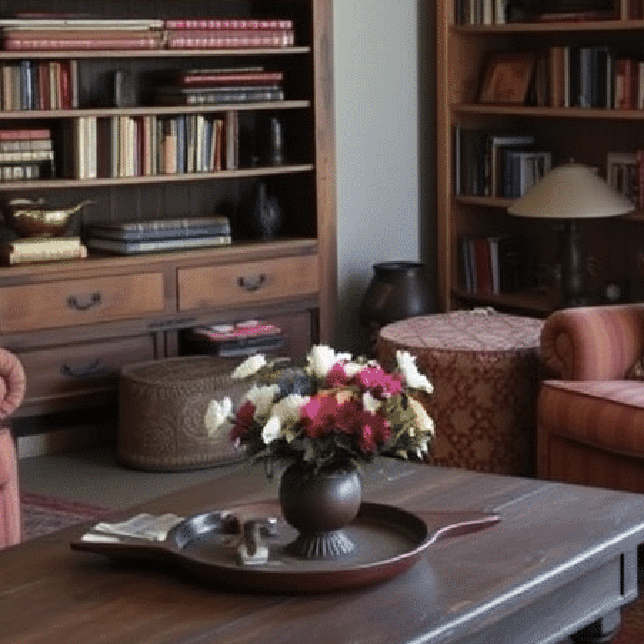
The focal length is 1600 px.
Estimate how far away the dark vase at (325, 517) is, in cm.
287.5
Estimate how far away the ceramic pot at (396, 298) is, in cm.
618.6
